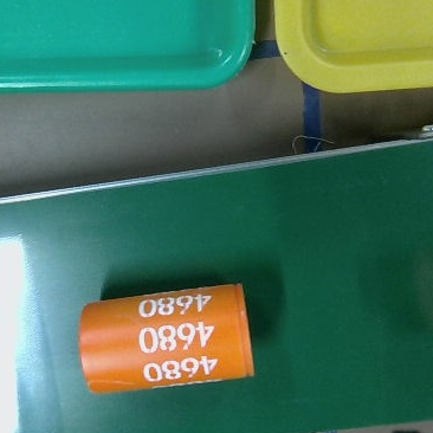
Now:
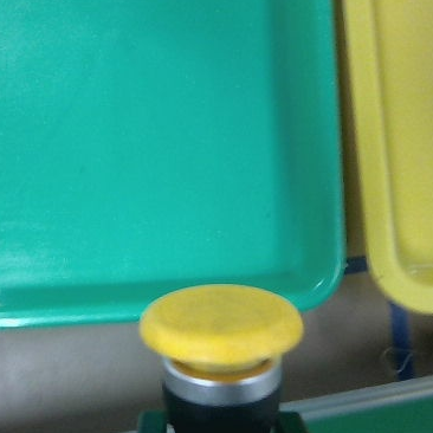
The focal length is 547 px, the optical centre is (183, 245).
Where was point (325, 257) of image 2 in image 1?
[236, 32]
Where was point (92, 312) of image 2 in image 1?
[2, 81]
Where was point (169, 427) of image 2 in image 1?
on the gripper
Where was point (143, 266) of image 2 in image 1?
[59, 41]
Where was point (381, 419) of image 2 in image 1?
[262, 180]
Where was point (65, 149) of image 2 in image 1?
out of view
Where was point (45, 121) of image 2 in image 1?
out of view
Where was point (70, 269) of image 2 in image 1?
out of view
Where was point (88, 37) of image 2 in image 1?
out of view
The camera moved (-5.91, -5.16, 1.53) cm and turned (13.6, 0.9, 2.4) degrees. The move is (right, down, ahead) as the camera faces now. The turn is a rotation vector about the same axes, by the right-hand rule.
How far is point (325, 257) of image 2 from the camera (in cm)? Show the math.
Match in image 1: (236, 32)
Lens distortion: small
With the camera's turn undone = (236, 32) rotated by (-13.6, -0.9, -2.4) degrees = (219, 170)
Shift in x = 219 - 325 = -106 px
Pixels from centre = 219 - 183 = 36 px
Depth = (focal length × move right - pixels from centre × move ahead) / shift = (547 × (-5.91) - 36 × 1.53) / (-106) = (-3232.77 - 55.08) / (-106) = -3287.85 / (-106) = 31.0 cm
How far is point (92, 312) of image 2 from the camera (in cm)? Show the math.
Match in image 1: (2, 81)
Lens distortion: small
With the camera's turn undone = (2, 81) rotated by (-13.6, -0.9, -2.4) degrees = (-4, 222)
Shift in x = -4 - 92 = -96 px
Pixels from centre = -4 - 183 = -187 px
Depth = (focal length × move right - pixels from centre × move ahead) / shift = (547 × (-5.91) - (-187) × 1.53) / (-96) = (-3232.77 - (-286.11)) / (-96) = -2946.66 / (-96) = 30.7 cm
